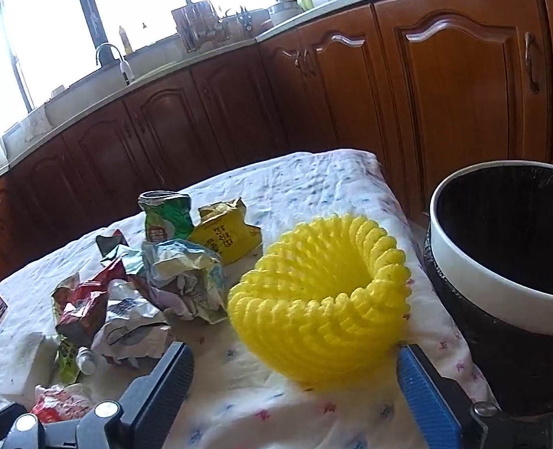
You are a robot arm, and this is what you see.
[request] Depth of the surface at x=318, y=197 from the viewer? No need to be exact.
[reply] ~35 cm
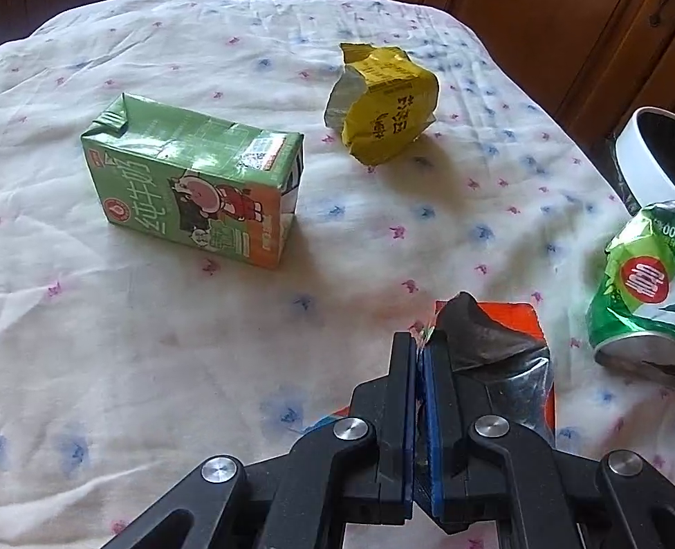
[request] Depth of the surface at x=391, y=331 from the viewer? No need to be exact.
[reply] ~17 cm
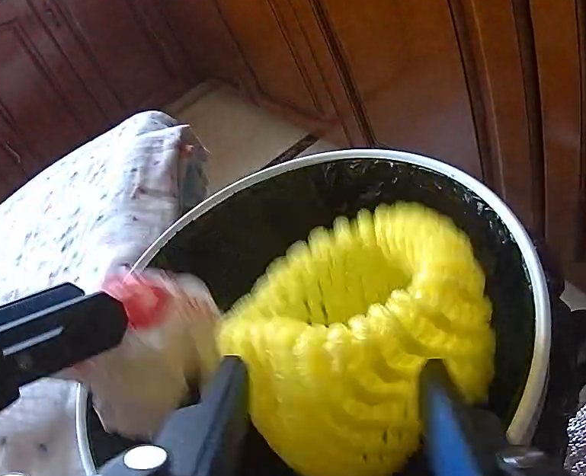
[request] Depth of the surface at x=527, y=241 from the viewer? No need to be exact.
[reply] ~15 cm
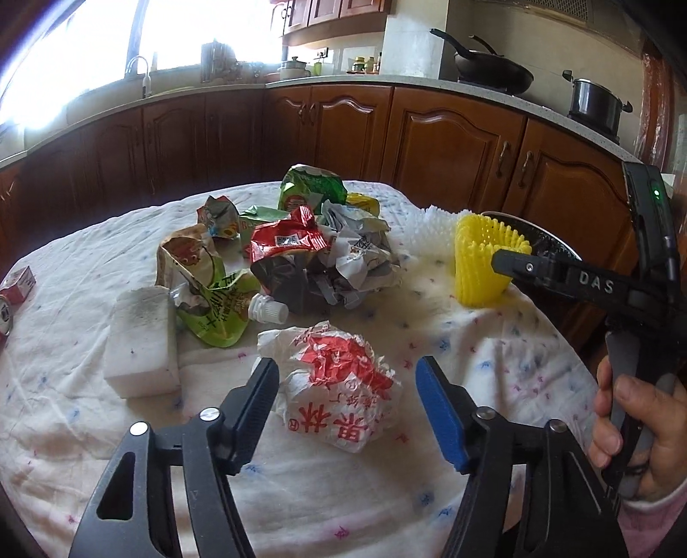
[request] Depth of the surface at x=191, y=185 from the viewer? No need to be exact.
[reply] ~127 cm
